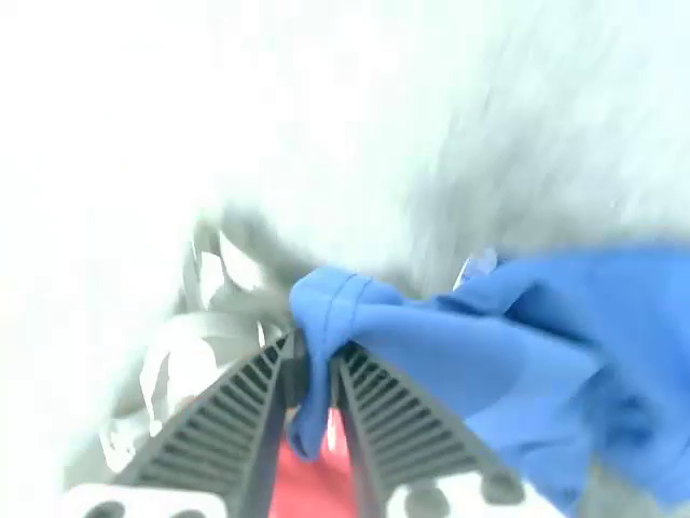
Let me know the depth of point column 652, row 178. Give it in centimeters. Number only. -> 29.2
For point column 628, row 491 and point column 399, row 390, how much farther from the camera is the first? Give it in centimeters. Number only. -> 16.7
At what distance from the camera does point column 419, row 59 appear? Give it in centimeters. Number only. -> 32.9
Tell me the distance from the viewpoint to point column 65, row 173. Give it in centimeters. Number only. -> 36.9
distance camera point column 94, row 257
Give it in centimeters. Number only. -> 35.5
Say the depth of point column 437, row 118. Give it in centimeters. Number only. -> 32.2
